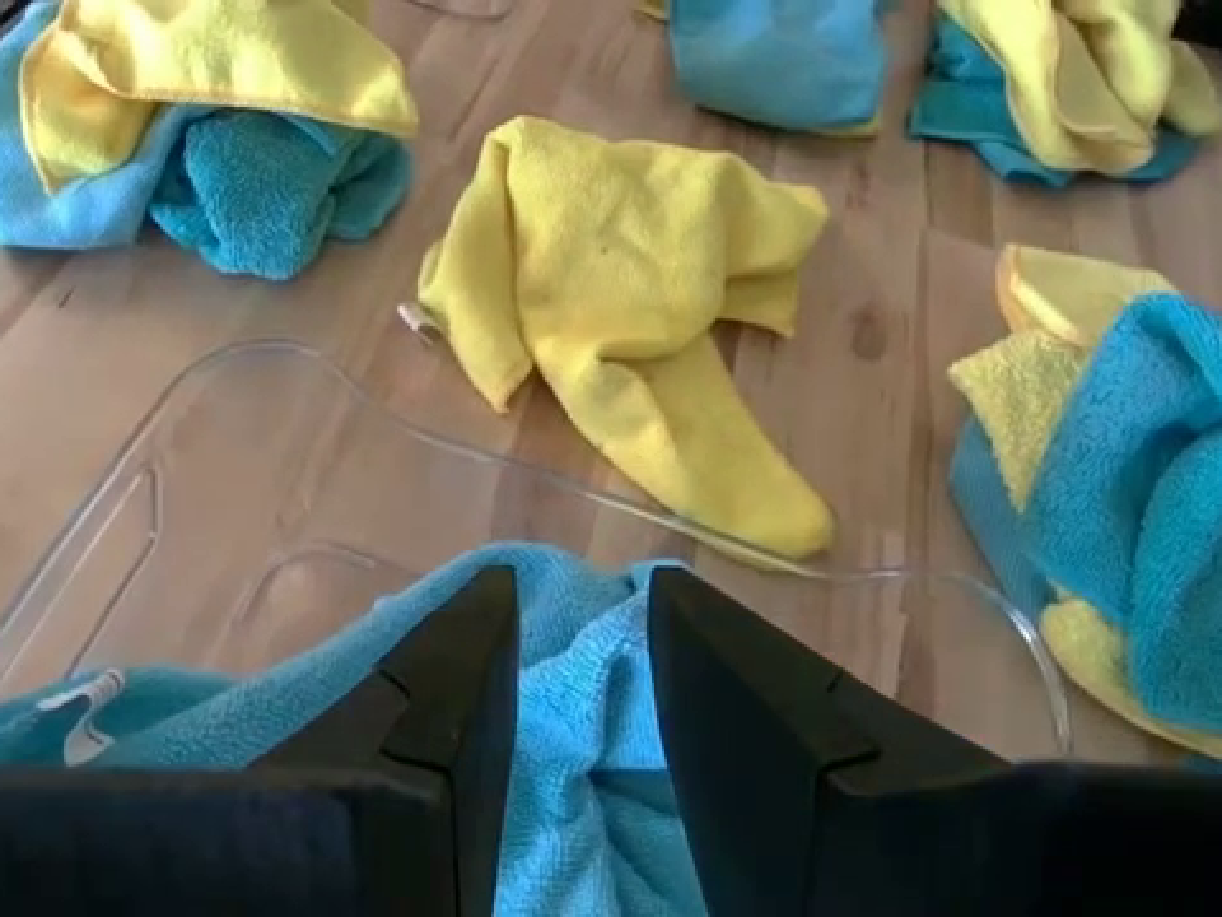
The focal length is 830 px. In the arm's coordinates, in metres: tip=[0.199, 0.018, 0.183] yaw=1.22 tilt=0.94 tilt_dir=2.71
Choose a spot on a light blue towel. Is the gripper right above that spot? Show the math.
Light blue towel: at (594, 841)
Spot straight below the gripper: (485, 851)
Offset right in the picture ≈ 0.027 m
Offset up in the picture ≈ -0.005 m
Picture right, in the arm's axes = (cos(yaw), sin(yaw)) = (cos(1.22), sin(1.22)) = (0.344, 0.939)
Picture up, in the arm's axes = (-sin(yaw), cos(yaw)) = (-0.939, 0.344)
Move = offset right × picture right + offset up × picture up = 0.027 × (0.344, 0.939) + (-0.005) × (-0.939, 0.344) = (0.014, 0.024) m
Target = tip + move = (0.199, 0.018) + (0.014, 0.024) = (0.213, 0.042) m
Distance to move = √(0.014² + 0.024²) = 0.028 m
Lined up (within 0.02 m)? 0.028 ≥ 0.02, so no
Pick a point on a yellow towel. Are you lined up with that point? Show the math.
Yellow towel: at (622, 243)
Spot straight below the gripper: (485, 851)
Offset right in the picture ≈ 0.054 m
Offset up in the picture ≈ 0.252 m
Picture right, in the arm's axes = (cos(yaw), sin(yaw)) = (cos(1.22), sin(1.22)) = (0.344, 0.939)
Picture up, in the arm's axes = (-sin(yaw), cos(yaw)) = (-0.939, 0.344)
Move = offset right × picture right + offset up × picture up = 0.054 × (0.344, 0.939) + 0.252 × (-0.939, 0.344) = (-0.218, 0.137) m
Target = tip + move = (0.199, 0.018) + (-0.218, 0.137) = (-0.019, 0.155) m
Distance to move = √((-0.218)² + 0.137²) = 0.257 m
Lined up (within 0.02 m)? 0.257 ≥ 0.02, so no
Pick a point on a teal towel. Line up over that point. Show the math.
Teal towel: at (1177, 505)
Spot straight below the gripper: (485, 851)
Offset right in the picture ≈ 0.249 m
Offset up in the picture ≈ 0.110 m
Picture right, in the arm's axes = (cos(yaw), sin(yaw)) = (cos(1.22), sin(1.22)) = (0.344, 0.939)
Picture up, in the arm's axes = (-sin(yaw), cos(yaw)) = (-0.939, 0.344)
Move = offset right × picture right + offset up × picture up = 0.249 × (0.344, 0.939) + 0.110 × (-0.939, 0.344) = (-0.018, 0.272) m
Target = tip + move = (0.199, 0.018) + (-0.018, 0.272) = (0.181, 0.290) m
Distance to move = √((-0.018)² + 0.272²) = 0.273 m
Lined up before moving (within 0.02 m)? 0.273 ≥ 0.02, so no
